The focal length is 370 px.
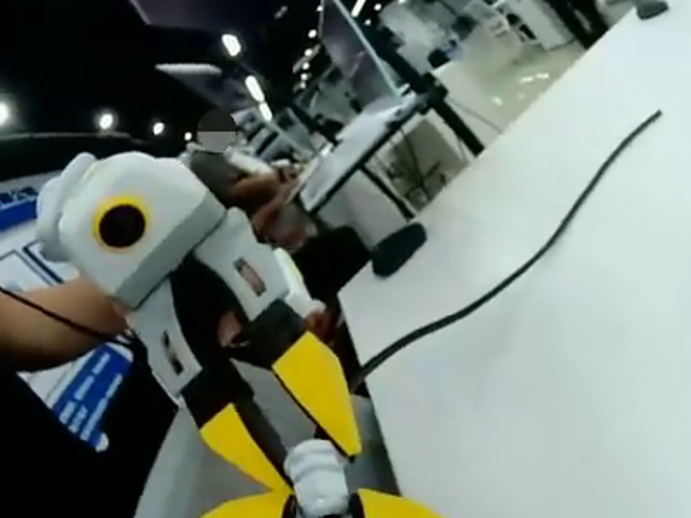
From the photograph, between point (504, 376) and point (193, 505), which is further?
point (504, 376)

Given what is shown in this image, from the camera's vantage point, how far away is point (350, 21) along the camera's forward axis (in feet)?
1.638

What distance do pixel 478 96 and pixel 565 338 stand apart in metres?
2.198

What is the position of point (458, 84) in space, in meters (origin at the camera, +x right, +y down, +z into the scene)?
(0.677, -1.050, 1.935)

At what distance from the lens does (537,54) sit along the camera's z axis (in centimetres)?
335.2

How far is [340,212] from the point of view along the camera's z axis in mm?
1691

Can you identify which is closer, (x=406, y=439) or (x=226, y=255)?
(x=226, y=255)

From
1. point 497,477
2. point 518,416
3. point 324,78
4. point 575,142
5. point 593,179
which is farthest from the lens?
point 324,78

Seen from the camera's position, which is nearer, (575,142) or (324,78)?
(575,142)

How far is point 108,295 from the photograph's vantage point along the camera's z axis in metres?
0.153

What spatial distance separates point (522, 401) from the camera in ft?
0.734

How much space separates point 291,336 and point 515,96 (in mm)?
3756

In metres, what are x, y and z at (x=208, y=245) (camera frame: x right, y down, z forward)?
(-0.068, -0.008, 0.176)

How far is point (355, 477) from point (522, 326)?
0.624 feet

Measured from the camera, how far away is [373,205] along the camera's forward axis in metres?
1.732

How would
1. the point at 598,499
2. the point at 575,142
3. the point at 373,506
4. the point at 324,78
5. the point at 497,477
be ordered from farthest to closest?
the point at 324,78, the point at 575,142, the point at 497,477, the point at 598,499, the point at 373,506

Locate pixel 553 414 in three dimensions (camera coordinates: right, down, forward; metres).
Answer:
(0.139, 0.094, 0.196)

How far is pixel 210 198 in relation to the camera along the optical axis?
169 mm

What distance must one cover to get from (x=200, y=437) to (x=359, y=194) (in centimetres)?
152.9

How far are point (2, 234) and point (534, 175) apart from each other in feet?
7.440

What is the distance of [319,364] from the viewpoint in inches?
5.20

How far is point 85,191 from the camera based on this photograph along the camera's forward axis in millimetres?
131
